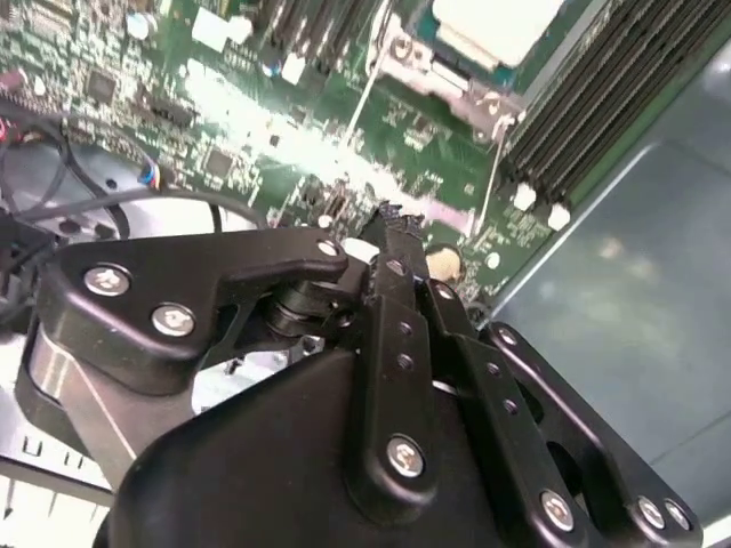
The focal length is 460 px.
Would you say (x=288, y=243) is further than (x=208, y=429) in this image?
Yes

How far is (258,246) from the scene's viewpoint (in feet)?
0.331

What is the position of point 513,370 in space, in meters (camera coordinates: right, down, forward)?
(0.037, 0.024, 0.111)

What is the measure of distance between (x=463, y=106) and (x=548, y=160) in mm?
48

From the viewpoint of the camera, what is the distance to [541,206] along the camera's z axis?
20.5 cm

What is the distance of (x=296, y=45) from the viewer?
0.183 meters

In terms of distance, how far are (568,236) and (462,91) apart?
90mm

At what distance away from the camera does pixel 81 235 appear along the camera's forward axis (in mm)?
252

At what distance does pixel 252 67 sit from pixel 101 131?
80 mm

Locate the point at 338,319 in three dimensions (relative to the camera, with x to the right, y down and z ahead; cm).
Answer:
(-0.6, 1.2, 11.5)

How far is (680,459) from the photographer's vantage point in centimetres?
33.0

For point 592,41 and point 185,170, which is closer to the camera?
point 592,41

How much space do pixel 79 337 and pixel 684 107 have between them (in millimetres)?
229

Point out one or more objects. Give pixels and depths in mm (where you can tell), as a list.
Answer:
- thin wire lever [362,98]
- board [430,153]: 211 mm
- grey cpu cover [451,75]: 187 mm

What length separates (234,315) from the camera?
0.312 feet

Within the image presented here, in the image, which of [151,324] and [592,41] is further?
[592,41]

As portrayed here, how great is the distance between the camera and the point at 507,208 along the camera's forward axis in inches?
8.86

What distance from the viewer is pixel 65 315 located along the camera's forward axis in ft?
0.210
